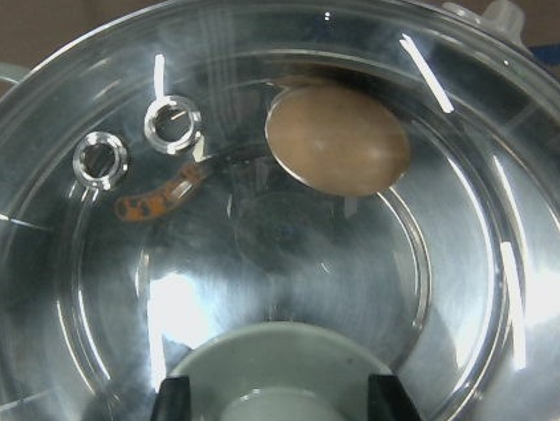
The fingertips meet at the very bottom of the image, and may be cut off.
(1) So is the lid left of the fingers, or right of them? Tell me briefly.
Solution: Left, that's it.
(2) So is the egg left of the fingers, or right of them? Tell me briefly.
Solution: Right, that's it.
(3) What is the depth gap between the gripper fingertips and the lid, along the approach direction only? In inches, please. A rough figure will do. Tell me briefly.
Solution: 5 in ahead.
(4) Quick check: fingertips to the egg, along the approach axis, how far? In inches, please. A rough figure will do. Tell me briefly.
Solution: Approx. 3 in.
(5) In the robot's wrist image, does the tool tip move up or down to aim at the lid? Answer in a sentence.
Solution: That's a move up.
